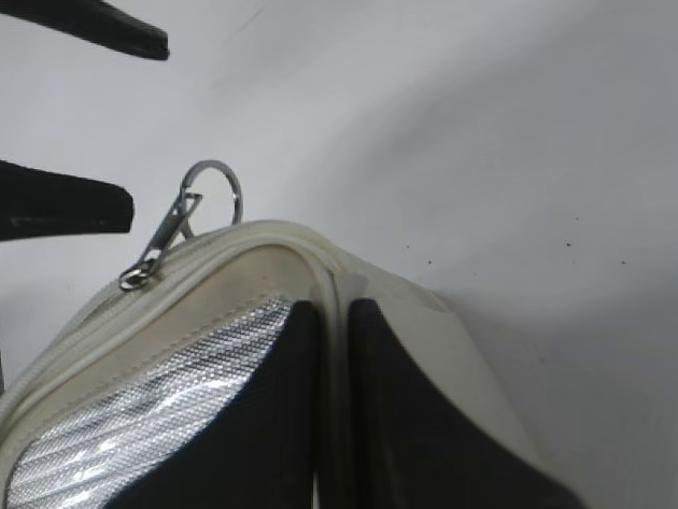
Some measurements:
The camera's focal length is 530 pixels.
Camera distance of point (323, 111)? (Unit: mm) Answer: 298 millimetres
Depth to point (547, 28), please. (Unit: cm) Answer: 24.6 centimetres
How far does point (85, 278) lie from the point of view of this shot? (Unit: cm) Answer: 36.0 centimetres
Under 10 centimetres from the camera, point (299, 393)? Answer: yes
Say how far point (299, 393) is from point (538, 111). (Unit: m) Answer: 0.204 metres
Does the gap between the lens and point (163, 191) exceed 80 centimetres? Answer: no
